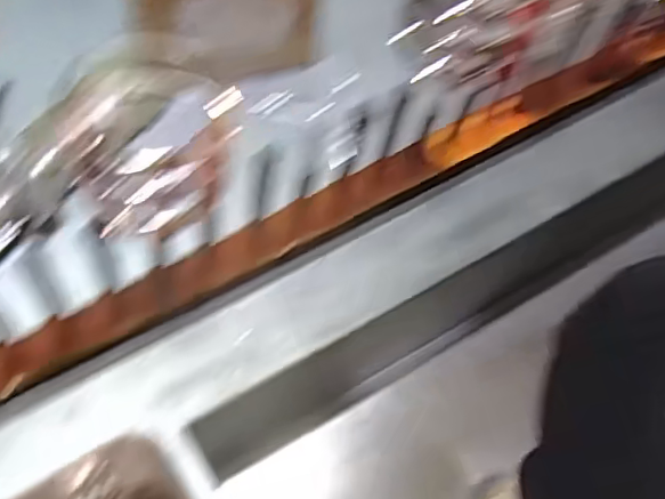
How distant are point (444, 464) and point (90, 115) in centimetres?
58.0

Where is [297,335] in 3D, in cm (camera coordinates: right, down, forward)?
(-3.8, 8.7, 66.8)

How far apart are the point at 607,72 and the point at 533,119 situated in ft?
0.366

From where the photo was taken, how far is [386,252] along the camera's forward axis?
710mm

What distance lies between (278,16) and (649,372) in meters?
0.509

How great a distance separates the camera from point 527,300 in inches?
35.48

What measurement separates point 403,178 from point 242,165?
25.3 cm

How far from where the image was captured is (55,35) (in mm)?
811

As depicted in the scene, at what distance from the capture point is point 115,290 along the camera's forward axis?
0.586 metres

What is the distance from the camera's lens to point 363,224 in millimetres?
748

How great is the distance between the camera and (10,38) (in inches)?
30.69

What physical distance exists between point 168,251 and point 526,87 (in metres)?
0.443

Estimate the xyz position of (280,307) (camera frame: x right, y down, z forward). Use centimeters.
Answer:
(-5.5, 5.9, 66.5)

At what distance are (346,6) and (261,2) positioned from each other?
364 millimetres

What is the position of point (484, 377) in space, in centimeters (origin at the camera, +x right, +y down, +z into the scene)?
(18.9, 16.6, 87.6)

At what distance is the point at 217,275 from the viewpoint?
669 mm

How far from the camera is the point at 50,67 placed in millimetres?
774

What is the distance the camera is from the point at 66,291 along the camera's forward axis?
0.552 metres
